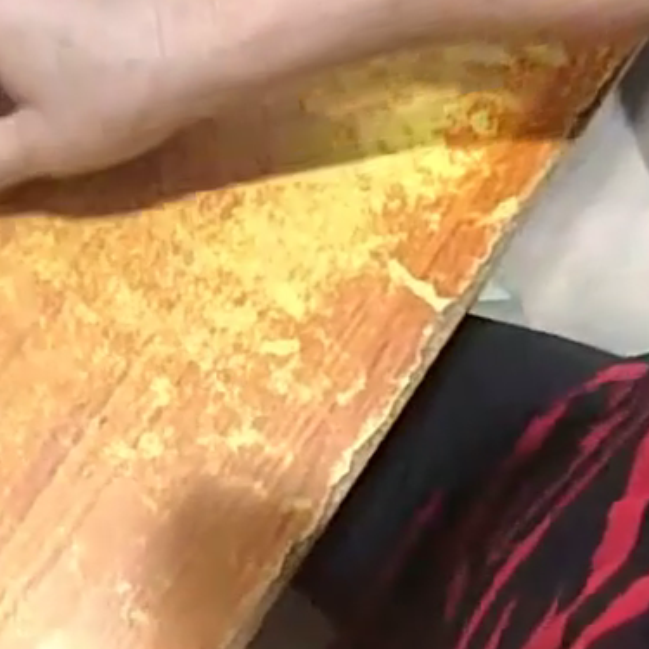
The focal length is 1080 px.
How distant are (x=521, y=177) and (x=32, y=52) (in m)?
0.187

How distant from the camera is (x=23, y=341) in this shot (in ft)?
1.284

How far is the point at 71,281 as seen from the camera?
401 millimetres

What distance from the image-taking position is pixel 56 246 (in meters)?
0.406

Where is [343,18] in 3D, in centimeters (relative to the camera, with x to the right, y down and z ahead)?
(0.4, -9.1, 34.5)

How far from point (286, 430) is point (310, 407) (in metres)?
0.012

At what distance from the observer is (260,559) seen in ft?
1.206

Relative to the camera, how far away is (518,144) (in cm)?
43.3

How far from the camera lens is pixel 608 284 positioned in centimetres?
113.8

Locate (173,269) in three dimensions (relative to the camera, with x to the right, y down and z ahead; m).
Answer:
(-0.056, -0.020, 0.404)

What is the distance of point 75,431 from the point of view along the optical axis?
380 mm

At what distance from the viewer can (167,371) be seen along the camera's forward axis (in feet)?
1.280

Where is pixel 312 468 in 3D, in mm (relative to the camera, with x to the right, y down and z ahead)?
(-5, 51, 380)

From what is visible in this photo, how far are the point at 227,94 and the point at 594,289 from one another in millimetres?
840

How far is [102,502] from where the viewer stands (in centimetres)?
36.9

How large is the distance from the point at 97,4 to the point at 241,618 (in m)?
0.205
